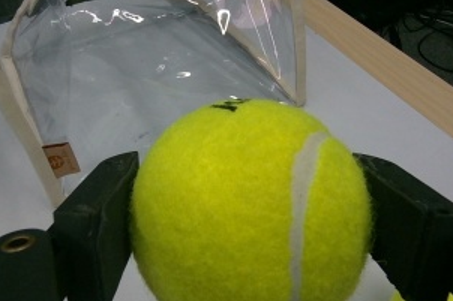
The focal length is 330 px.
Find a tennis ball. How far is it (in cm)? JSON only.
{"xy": [251, 225], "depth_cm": 6.7}
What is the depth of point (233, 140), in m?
0.074
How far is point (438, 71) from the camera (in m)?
1.350
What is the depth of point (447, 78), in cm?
131.9
